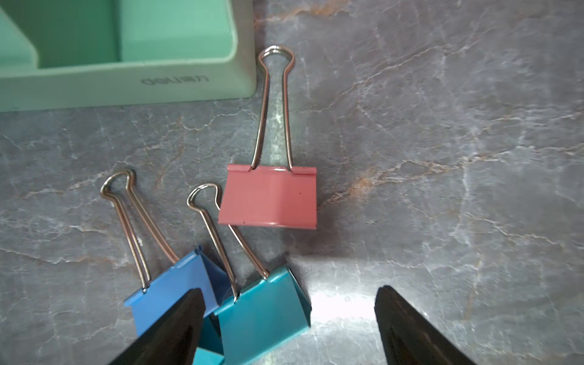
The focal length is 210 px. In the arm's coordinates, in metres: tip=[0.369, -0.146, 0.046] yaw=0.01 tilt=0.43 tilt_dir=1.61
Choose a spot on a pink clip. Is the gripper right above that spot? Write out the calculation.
Pink clip: pixel (268, 196)
Where the gripper would land: (291, 270)
Error right in the picture ≈ -0.011 m
Error up in the picture ≈ 0.042 m
Picture right, in the arm's axes = (cos(yaw), sin(yaw)) = (cos(0.01), sin(0.01)) = (1.000, 0.010)
Picture up, in the arm's axes = (-sin(yaw), cos(yaw)) = (-0.010, 1.000)
Move = error right · picture right + error up · picture up = -0.011 · (1.000, 0.010) + 0.042 · (-0.010, 1.000) = (-0.011, 0.042) m
Target = tip + move = (0.369, -0.146) + (-0.011, 0.042) = (0.358, -0.104) m
Length of the move = √((-0.011)² + 0.042²) = 0.043 m
Lined up (within 0.02 m)? 0.043 ≥ 0.02, so no
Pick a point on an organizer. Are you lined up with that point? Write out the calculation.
Organizer: pixel (126, 85)
Where the gripper would land: (291, 270)
Error right in the picture ≈ -0.077 m
Error up in the picture ≈ 0.094 m
Picture right, in the arm's axes = (cos(yaw), sin(yaw)) = (cos(0.01), sin(0.01)) = (1.000, 0.010)
Picture up, in the arm's axes = (-sin(yaw), cos(yaw)) = (-0.010, 1.000)
Move = error right · picture right + error up · picture up = -0.077 · (1.000, 0.010) + 0.094 · (-0.010, 1.000) = (-0.078, 0.093) m
Target = tip + move = (0.369, -0.146) + (-0.078, 0.093) = (0.291, -0.053) m
Length of the move = √((-0.078)² + 0.093²) = 0.121 m
Lined up (within 0.02 m)? 0.121 ≥ 0.02, so no
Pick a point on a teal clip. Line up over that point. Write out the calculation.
Teal clip: pixel (262, 312)
Where the gripper would land: (291, 270)
Error right in the picture ≈ -0.016 m
Error up in the picture ≈ -0.021 m
Picture right, in the arm's axes = (cos(yaw), sin(yaw)) = (cos(0.01), sin(0.01)) = (1.000, 0.010)
Picture up, in the arm's axes = (-sin(yaw), cos(yaw)) = (-0.010, 1.000)
Move = error right · picture right + error up · picture up = -0.016 · (1.000, 0.010) + (-0.021) · (-0.010, 1.000) = (-0.016, -0.021) m
Target = tip + move = (0.369, -0.146) + (-0.016, -0.021) = (0.353, -0.167) m
Length of the move = √((-0.016)² + (-0.021)²) = 0.026 m
Lined up to begin with (within 0.02 m)? 0.026 ≥ 0.02, so no
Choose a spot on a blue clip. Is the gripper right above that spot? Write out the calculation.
Blue clip: pixel (176, 277)
Where the gripper would land: (291, 270)
Error right in the picture ≈ -0.064 m
Error up in the picture ≈ 0.000 m
Picture right, in the arm's axes = (cos(yaw), sin(yaw)) = (cos(0.01), sin(0.01)) = (1.000, 0.010)
Picture up, in the arm's axes = (-sin(yaw), cos(yaw)) = (-0.010, 1.000)
Move = error right · picture right + error up · picture up = -0.064 · (1.000, 0.010) + 0.000 · (-0.010, 1.000) = (-0.064, -0.001) m
Target = tip + move = (0.369, -0.146) + (-0.064, -0.001) = (0.305, -0.147) m
Length of the move = √((-0.064)² + (-0.001)²) = 0.064 m
Lined up (within 0.02 m)? 0.064 ≥ 0.02, so no
